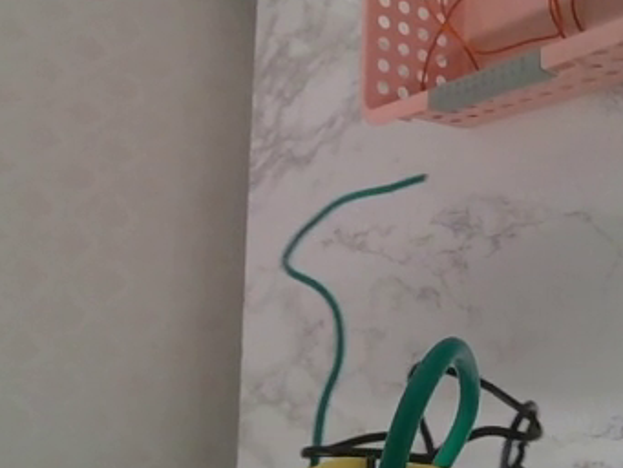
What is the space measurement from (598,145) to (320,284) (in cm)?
28.6

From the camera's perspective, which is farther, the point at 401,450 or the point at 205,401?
the point at 205,401

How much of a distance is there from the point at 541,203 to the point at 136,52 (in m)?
0.511

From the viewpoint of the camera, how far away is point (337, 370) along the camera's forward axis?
0.577m

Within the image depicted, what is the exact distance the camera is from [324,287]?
60.7 cm

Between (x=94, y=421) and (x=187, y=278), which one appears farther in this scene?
(x=187, y=278)

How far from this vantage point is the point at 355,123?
59.9 cm

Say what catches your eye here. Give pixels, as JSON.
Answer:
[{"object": "green cable", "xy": [441, 355]}]

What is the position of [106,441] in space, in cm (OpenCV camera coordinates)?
(-19.1, 19.5, 69.9)

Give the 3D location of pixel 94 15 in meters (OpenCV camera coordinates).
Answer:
(-0.221, -0.224, 0.757)

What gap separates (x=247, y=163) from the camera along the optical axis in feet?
2.679

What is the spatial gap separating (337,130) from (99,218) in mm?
264

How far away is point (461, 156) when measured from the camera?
0.483 meters

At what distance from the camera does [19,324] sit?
0.673 meters

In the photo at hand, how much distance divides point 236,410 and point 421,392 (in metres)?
0.701

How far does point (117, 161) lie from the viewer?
74.7cm

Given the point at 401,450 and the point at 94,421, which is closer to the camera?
the point at 401,450

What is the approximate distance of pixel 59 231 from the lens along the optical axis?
70.4 cm
